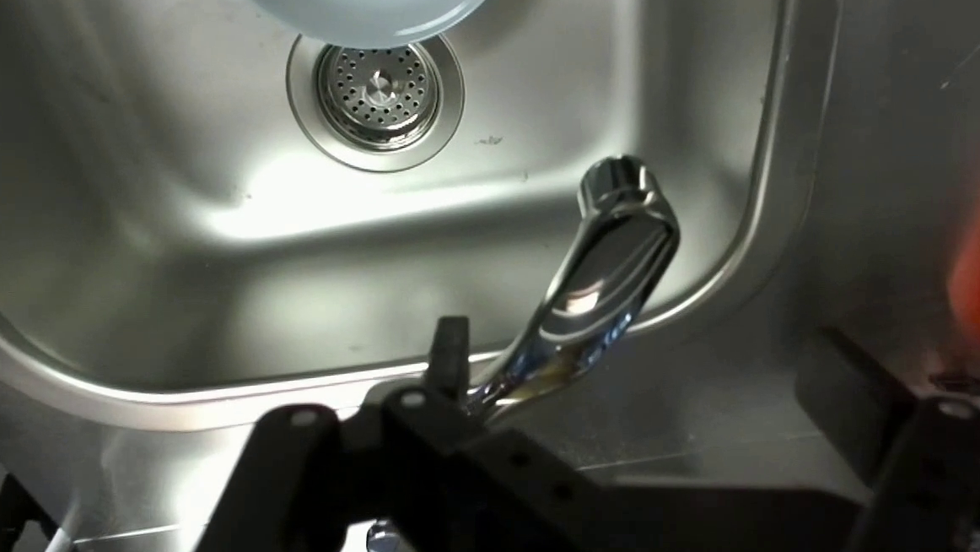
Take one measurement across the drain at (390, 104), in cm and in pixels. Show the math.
Physical size ≈ 12.3 cm
Edges: (291, 104), (462, 104)
Size in the image = 462 - 291 = 171 px
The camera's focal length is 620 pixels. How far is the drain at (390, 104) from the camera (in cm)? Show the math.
Depth = focal length · physical size / size in the image = 620 · 12.3 / 171 = 44.6 cm
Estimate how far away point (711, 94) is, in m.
0.40
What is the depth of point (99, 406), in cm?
34.4
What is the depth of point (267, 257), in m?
0.48
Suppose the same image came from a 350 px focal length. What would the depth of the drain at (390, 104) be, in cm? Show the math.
Depth = focal length · physical size / size in the image = 350 · 12.3 / 171 = 25.2 cm
